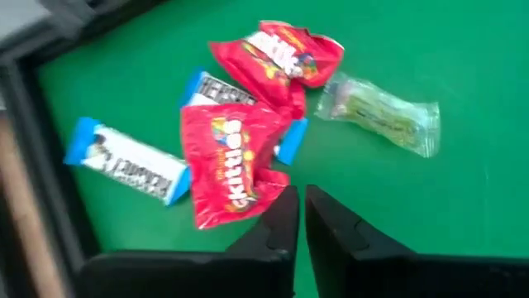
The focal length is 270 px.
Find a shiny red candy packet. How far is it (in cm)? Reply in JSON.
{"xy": [232, 132], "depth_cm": 15.6}
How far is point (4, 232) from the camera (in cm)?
17.8
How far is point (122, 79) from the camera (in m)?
0.20
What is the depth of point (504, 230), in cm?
16.0
